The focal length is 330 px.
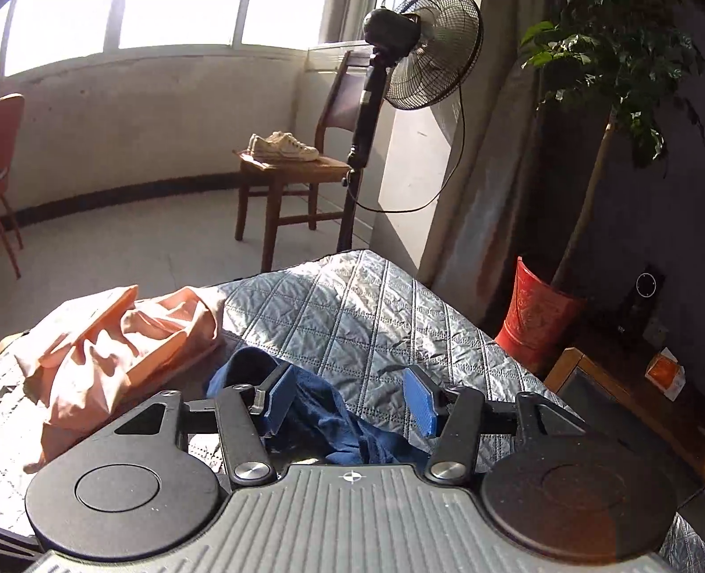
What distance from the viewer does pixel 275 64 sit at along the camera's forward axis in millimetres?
1760

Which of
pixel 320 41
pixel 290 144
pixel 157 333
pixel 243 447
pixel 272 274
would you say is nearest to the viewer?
pixel 243 447

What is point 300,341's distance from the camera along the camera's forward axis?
388mm

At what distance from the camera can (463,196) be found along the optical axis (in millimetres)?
962

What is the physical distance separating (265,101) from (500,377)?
2.142 metres

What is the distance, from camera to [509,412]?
0.081 metres

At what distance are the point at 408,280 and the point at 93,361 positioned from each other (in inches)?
18.23

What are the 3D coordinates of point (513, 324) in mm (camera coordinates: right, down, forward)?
(451, 103, 853)

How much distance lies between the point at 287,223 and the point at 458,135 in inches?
25.60

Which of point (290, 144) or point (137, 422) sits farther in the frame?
point (290, 144)

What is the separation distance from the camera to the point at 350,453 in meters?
0.257

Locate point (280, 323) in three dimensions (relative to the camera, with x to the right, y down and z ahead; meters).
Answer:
(-0.091, 0.046, 0.411)

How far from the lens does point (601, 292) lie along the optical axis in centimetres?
74.1

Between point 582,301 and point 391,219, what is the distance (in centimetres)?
69.2

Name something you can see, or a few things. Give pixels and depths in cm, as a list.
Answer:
- navy sleeve (317, 411): 29.1 cm

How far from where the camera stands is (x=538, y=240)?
84.5cm

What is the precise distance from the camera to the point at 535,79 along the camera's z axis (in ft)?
2.247

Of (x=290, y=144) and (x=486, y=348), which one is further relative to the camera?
(x=290, y=144)
